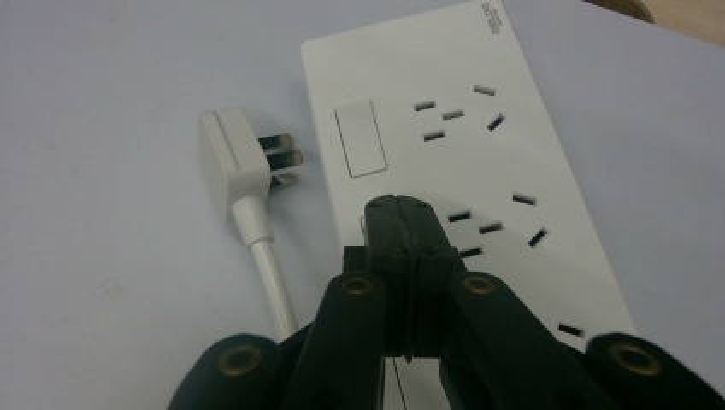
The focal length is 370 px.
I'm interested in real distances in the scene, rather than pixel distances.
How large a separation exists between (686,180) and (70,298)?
25.6cm

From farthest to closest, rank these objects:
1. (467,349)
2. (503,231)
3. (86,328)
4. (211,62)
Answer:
1. (211,62)
2. (86,328)
3. (503,231)
4. (467,349)

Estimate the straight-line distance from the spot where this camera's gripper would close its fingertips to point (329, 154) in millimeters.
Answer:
41

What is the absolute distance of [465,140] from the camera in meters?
0.13

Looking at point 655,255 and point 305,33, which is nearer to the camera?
point 655,255

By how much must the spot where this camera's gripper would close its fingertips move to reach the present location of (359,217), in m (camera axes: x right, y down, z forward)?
(-0.009, -0.004, 0.016)

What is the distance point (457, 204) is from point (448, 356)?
0.06 metres

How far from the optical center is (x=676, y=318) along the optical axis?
13.4 cm

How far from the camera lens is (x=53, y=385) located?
0.15 meters

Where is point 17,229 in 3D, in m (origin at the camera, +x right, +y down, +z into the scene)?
(-0.154, 0.011, 0.165)

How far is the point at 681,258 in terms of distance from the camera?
0.457ft

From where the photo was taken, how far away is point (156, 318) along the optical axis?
0.15 meters

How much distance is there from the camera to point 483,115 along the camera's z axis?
13.4 cm

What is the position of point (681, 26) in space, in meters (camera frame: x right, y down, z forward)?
(0.161, -0.090, 0.185)

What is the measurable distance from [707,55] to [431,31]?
120 mm

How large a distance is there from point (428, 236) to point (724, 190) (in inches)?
5.67

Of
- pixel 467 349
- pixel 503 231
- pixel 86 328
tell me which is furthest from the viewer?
pixel 86 328

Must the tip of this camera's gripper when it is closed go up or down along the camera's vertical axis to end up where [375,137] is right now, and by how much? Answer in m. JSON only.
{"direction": "up", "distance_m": 0.033}

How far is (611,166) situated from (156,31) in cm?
22.3

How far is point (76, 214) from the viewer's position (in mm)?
165

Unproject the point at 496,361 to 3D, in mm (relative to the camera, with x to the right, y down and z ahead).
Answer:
(19, 22, 52)

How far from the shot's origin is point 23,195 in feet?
0.56

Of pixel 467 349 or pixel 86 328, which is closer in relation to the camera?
pixel 467 349

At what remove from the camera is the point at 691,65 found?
0.16m

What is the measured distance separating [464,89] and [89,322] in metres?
0.18

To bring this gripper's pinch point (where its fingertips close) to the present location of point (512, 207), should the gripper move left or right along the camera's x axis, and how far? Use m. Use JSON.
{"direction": "right", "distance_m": 0.041}
